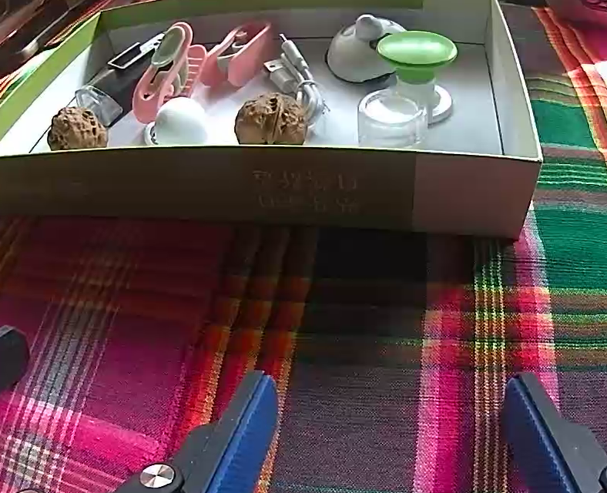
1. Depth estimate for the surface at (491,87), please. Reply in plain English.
Seen from the camera, the surface at (491,87) lies at a depth of 0.207 metres.
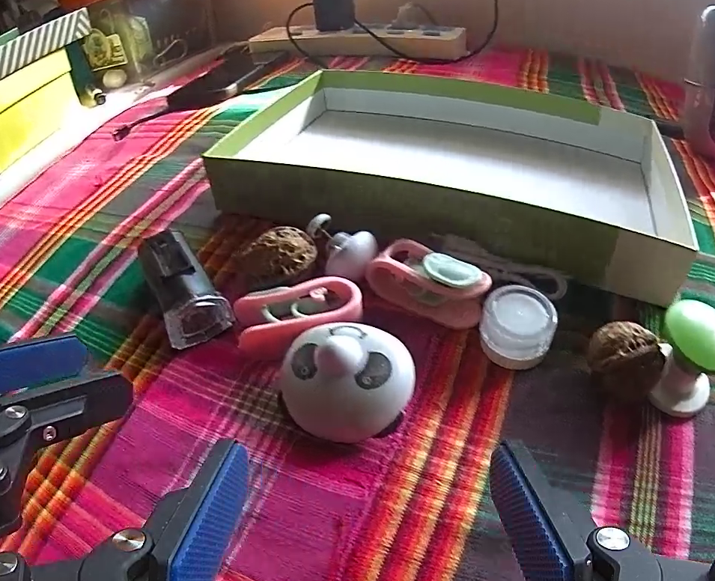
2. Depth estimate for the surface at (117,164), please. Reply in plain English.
Seen from the camera, the surface at (117,164) lies at a depth of 0.328 metres.
